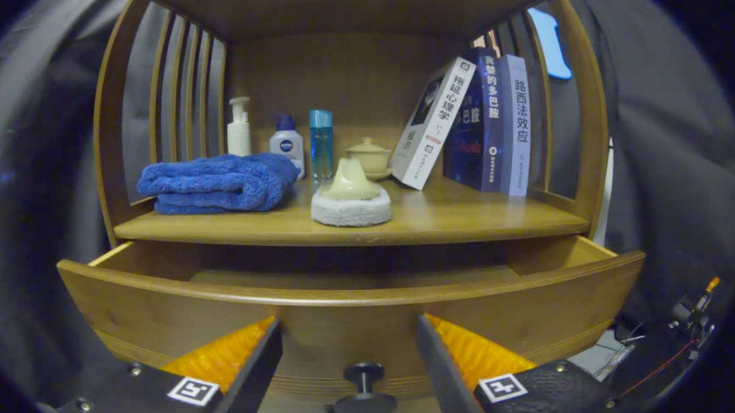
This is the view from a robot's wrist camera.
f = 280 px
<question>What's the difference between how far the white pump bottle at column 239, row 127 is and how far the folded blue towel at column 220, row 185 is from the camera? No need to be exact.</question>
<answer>roughly 20 centimetres</answer>
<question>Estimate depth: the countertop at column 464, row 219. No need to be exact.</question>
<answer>roughly 26 centimetres</answer>
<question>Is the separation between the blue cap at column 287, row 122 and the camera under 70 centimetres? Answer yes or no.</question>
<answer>yes</answer>
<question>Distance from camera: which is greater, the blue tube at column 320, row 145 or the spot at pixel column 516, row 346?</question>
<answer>the blue tube at column 320, row 145</answer>
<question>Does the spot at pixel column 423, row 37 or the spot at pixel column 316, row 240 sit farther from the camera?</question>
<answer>the spot at pixel column 423, row 37</answer>
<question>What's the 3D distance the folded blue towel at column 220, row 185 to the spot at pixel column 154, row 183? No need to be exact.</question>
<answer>roughly 9 centimetres</answer>
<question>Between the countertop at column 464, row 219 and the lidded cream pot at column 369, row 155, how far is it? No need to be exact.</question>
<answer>roughly 24 centimetres</answer>
